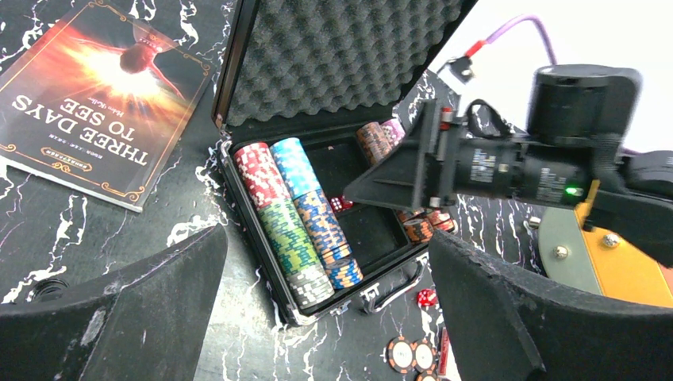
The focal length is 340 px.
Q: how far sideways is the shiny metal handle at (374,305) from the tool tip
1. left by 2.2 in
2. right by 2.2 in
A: 2. right by 2.2 in
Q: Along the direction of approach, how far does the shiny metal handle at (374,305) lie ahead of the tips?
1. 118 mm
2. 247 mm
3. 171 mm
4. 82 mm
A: 4. 82 mm
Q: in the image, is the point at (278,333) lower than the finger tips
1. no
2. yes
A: 2. yes
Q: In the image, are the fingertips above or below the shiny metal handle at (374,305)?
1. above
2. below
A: 1. above
